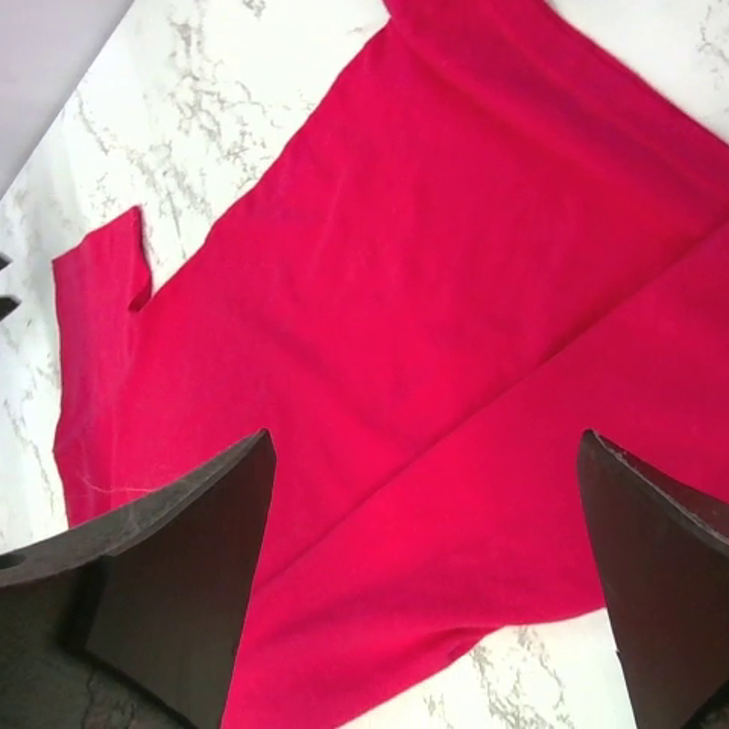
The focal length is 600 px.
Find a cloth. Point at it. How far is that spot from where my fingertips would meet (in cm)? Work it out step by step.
Where the fingertips would meet: at (424, 449), depth ≈ 14.9 cm
Cloth: at (497, 257), depth ≈ 30.5 cm
Forward = object depth - fingertip depth = 30.5 - 14.9 = 15.6 cm
Right of the fingertips ≈ 3.6 cm
Down from the fingertips ≈ -7.7 cm
Total distance = sqrt(forward^2 + right^2 + down^2) = sqrt(15.6^2 + 3.6^2 + (-7.7)^2) = 17.8 cm
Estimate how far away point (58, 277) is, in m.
0.608
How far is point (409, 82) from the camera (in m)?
0.342
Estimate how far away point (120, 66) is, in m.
0.541
